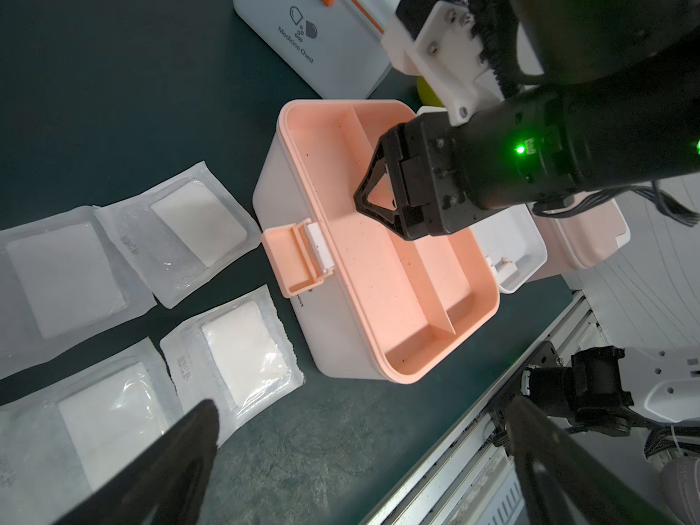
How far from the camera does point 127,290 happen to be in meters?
0.252

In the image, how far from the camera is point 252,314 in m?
0.292

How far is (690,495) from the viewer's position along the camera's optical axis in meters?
0.474

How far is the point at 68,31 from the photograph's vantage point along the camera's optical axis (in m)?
0.291

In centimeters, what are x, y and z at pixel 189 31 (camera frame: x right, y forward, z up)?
(-19.2, 35.5, 26.0)

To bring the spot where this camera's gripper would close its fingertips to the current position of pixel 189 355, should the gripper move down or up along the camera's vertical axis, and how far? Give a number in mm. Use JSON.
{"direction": "down", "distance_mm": 25}

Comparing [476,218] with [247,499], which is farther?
[247,499]

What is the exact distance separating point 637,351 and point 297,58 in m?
0.542

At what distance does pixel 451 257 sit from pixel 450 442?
8.67 inches

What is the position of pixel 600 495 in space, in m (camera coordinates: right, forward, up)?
(0.052, 0.059, -0.045)

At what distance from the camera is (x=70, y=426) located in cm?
21.5

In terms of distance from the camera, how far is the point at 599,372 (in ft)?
1.154

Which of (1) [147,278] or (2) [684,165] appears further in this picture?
(1) [147,278]

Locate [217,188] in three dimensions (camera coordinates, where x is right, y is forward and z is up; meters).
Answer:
(-0.138, 0.314, 0.073)

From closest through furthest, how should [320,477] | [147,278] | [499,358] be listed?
1. [147,278]
2. [320,477]
3. [499,358]

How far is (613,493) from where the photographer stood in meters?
0.059

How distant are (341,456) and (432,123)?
0.290 m

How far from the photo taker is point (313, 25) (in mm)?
349

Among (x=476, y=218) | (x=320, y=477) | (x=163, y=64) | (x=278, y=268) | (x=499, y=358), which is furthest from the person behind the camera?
(x=499, y=358)

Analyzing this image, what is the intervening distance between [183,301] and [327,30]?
1.062ft

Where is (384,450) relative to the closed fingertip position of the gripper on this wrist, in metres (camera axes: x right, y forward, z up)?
(0.033, 0.220, -0.139)

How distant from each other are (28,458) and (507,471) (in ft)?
1.539

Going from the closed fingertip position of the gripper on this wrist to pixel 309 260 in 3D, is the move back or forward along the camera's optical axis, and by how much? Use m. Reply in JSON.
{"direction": "forward", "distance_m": 0.116}

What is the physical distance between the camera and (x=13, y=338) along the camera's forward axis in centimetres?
21.3

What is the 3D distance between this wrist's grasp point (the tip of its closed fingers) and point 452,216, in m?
0.117

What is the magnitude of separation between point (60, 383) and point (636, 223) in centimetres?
79.7

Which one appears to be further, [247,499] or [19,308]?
[247,499]
